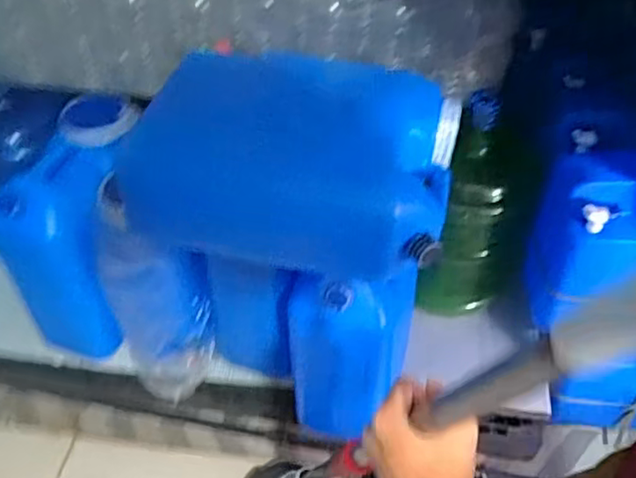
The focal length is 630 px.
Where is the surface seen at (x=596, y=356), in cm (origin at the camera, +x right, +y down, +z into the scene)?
(50.2, 21.1, 114.4)

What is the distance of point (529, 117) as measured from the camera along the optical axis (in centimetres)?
109.8

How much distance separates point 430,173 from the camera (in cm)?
86.1

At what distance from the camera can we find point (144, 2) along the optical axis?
3.168 feet

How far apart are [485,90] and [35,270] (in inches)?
31.95

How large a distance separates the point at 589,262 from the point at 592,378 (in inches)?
11.36

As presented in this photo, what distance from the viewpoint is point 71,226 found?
0.985m

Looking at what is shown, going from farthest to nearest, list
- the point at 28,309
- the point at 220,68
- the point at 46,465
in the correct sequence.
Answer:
the point at 46,465 → the point at 28,309 → the point at 220,68

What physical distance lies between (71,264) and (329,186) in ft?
1.716

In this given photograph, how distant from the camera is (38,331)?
3.912ft

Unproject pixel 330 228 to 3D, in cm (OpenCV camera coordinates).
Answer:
(1.6, -1.4, 80.5)

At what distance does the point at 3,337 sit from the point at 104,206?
1.433 ft

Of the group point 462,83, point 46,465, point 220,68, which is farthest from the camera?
point 46,465

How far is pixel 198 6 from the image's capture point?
96.4cm

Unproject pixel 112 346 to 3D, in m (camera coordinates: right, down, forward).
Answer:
(-0.391, 0.204, 1.204)

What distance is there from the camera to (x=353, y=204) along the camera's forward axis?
0.784m

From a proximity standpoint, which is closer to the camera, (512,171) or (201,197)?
(201,197)

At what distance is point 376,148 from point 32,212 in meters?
0.554

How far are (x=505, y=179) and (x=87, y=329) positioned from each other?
2.612 ft

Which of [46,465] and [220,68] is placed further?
[46,465]

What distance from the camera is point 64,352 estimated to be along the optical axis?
1228mm

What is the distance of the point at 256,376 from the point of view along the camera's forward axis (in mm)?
1208
